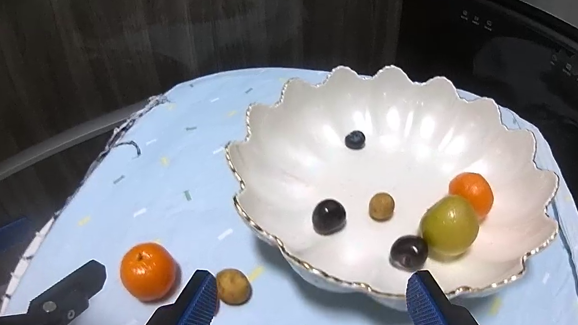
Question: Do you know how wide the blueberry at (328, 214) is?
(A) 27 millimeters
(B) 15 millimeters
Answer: A

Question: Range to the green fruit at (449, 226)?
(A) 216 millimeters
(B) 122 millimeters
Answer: A

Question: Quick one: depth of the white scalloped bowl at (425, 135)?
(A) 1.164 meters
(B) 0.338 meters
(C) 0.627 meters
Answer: B

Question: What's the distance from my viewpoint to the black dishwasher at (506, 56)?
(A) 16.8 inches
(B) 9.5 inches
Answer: A

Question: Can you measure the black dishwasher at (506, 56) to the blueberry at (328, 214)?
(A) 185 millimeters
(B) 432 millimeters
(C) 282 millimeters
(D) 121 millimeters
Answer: B

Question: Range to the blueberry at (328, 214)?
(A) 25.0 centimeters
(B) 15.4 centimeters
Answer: A

